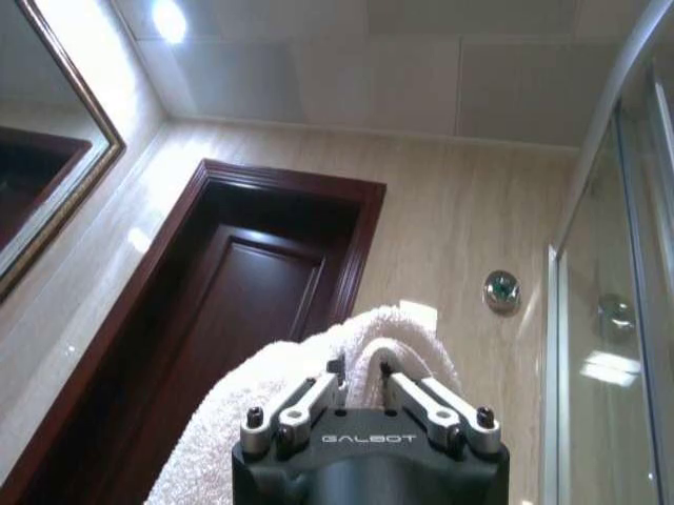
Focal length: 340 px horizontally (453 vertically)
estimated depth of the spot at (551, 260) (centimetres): 93.5
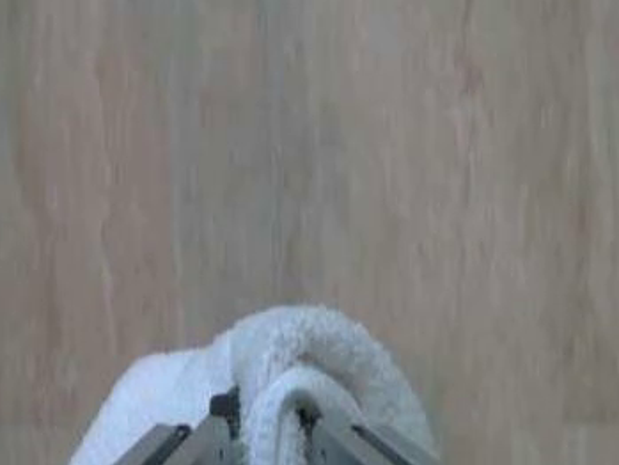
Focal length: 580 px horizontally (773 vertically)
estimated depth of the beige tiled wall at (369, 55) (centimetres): 31.0
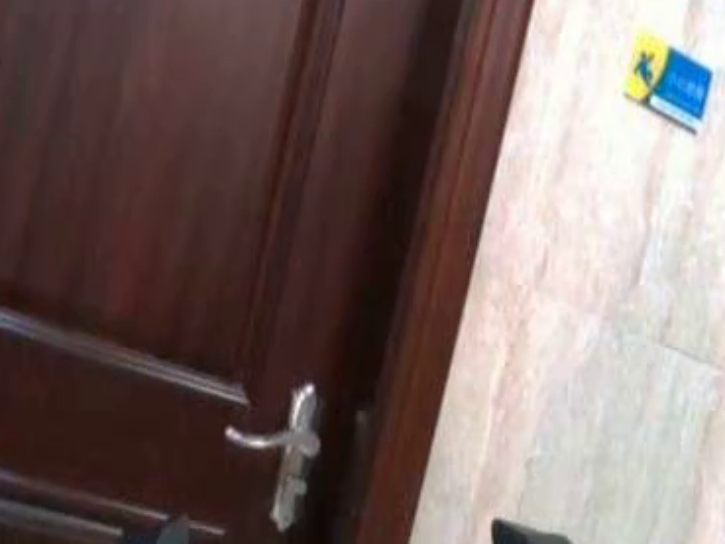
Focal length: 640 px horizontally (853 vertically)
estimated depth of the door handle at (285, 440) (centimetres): 74.3
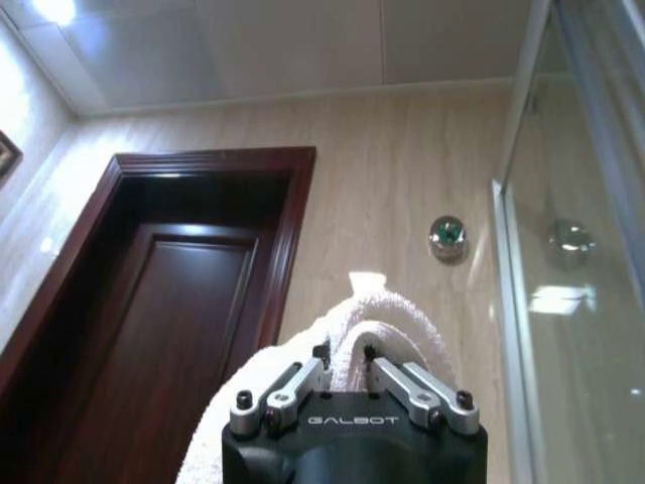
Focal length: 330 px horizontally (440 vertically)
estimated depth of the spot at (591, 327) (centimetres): 45.6
